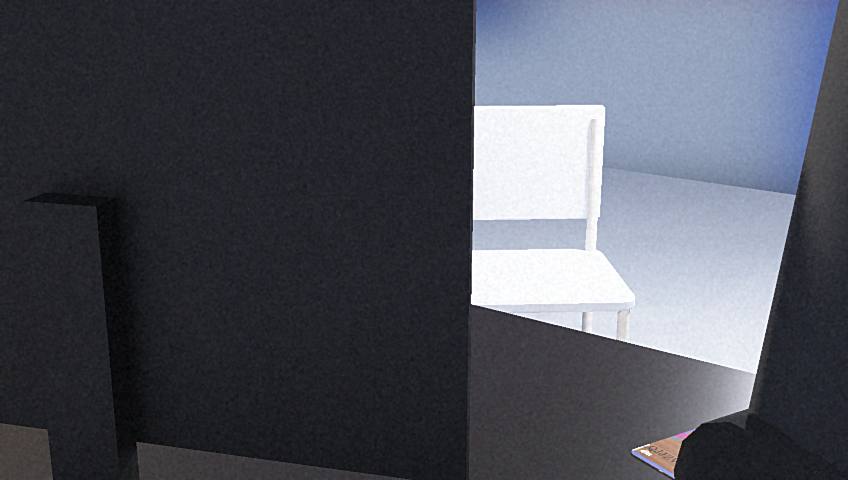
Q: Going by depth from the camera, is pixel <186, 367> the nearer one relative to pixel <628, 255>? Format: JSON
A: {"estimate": true}
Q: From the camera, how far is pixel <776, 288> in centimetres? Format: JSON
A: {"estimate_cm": 59}
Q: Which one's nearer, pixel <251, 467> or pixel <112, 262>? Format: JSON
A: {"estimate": "pixel <112, 262>"}
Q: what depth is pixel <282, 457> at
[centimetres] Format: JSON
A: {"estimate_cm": 74}
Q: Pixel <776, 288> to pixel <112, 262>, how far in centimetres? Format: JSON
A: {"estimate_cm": 43}
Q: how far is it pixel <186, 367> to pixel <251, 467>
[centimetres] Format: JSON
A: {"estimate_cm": 22}
